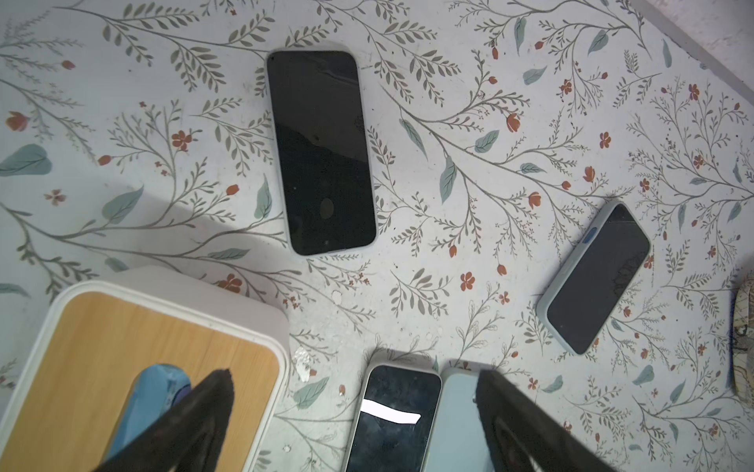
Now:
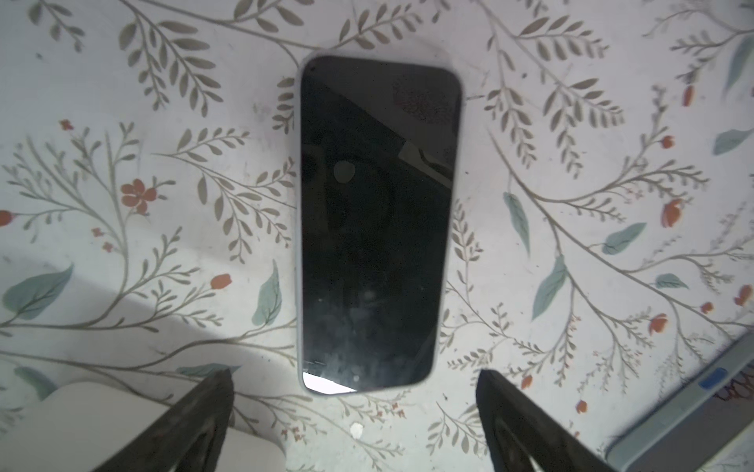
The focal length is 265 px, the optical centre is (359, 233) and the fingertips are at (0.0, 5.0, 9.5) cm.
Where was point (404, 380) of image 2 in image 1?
[360, 243]
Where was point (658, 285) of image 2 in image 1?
[523, 171]
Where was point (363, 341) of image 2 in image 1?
[327, 217]
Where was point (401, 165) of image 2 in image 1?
[330, 106]
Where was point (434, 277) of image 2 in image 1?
[364, 172]
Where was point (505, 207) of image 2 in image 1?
[402, 128]
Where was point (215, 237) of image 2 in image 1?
[227, 161]
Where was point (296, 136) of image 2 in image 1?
[268, 97]
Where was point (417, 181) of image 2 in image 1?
[342, 115]
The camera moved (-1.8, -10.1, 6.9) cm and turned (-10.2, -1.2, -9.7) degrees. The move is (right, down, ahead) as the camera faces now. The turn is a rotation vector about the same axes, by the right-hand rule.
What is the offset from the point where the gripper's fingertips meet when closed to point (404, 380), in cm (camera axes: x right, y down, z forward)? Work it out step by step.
Same point in image 1: (360, 243)
Lens distortion: small
Corrected for the turn = (360, 243) rotated by (10.2, 1.2, 9.7) degrees = (368, 196)
Shift in y = 196 - 380 = -184 px
Pixels from centre = 196 - 233 = -37 px
Depth = (focal length * move down - pixels from centre * move ahead) / shift = (265 * (-10.1) - (-37) * 6.9) / (-184) = (-2676.5 - (-255.3)) / (-184) = -2421.2 / (-184) = 13.2 cm
Right of the camera ~ 2.3 cm
Down from the camera ~ 6.9 cm
From the fingertips = (right, down, depth) - fingertips = (2.3, 6.9, 13.2) - (0.0, 5.0, 9.5) = (2.3, 1.9, 3.7) cm
Would the fingertips close on that exact spot? no
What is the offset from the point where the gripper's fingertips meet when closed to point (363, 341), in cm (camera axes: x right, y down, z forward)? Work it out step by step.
Same point in image 1: (327, 217)
Lens distortion: small
Corrected for the turn = (327, 217) rotated by (10.2, 1.2, 9.7) degrees = (339, 164)
Shift in y = 164 - 341 = -177 px
Pixels from centre = 164 - 233 = -69 px
Depth = (focal length * move down - pixels from centre * move ahead) / shift = (265 * (-10.1) - (-69) * 6.9) / (-177) = (-2676.5 - (-476.1)) / (-177) = -2200.4 / (-177) = 12.4 cm
Right of the camera ~ 0.2 cm
Down from the camera ~ 4.7 cm
From the fingertips = (right, down, depth) - fingertips = (0.2, 4.7, 12.4) - (0.0, 5.0, 9.5) = (0.2, -0.3, 2.9) cm
Would the fingertips close on that exact spot? no
